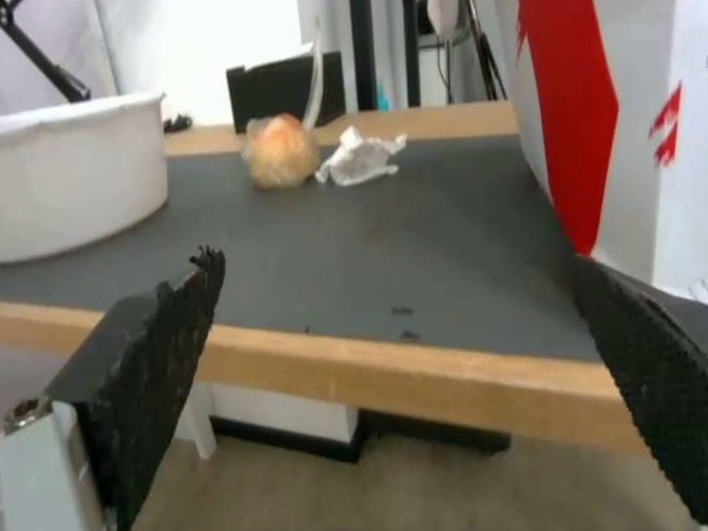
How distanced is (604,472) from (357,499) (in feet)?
2.167

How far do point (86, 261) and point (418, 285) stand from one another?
307 millimetres

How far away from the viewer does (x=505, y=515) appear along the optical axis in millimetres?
1021

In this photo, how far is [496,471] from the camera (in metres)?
1.112

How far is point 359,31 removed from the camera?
0.968m

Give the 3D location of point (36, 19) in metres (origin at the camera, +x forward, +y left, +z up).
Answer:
(1.063, 0.806, 0.470)

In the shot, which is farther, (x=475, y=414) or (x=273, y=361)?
(x=273, y=361)

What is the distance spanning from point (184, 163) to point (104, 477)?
66.2cm

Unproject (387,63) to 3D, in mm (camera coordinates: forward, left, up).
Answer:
(1375, -111, 506)

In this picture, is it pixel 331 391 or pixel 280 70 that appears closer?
pixel 331 391

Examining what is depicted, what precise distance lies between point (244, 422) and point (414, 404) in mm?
1262

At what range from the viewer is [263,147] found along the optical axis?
1.532 ft

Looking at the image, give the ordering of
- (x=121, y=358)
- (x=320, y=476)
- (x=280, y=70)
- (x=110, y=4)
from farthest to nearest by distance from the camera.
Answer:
(x=320, y=476)
(x=110, y=4)
(x=280, y=70)
(x=121, y=358)

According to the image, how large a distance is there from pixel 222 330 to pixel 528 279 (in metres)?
0.195

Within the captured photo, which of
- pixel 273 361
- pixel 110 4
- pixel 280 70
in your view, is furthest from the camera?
pixel 110 4

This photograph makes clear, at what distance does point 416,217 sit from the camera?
0.363 metres

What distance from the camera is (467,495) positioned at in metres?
1.073

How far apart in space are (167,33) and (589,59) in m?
1.042

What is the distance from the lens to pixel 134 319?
0.090 metres

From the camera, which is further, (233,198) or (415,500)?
(415,500)

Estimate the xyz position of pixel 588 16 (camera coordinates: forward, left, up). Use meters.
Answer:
(0.183, -0.106, 0.084)

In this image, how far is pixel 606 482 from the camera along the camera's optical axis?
105.4cm

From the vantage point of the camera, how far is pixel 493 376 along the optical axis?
196mm
